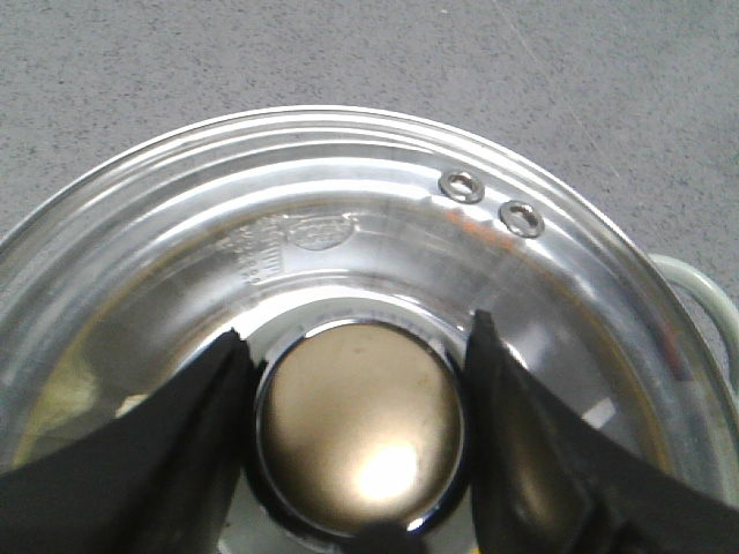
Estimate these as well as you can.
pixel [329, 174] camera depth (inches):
7.2
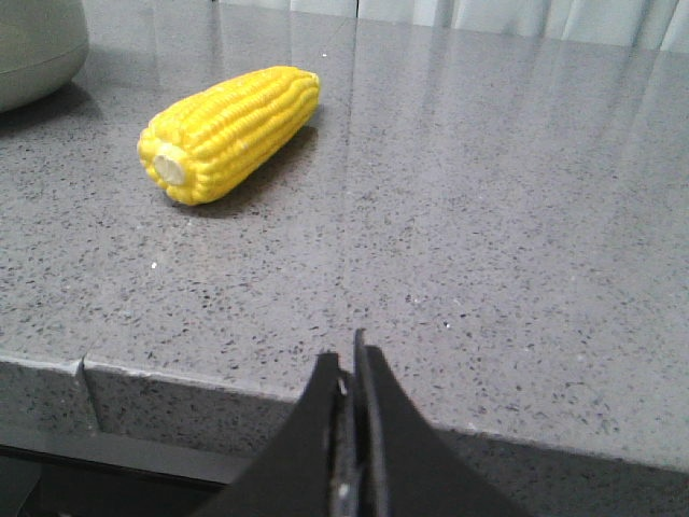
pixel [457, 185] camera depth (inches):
12.5
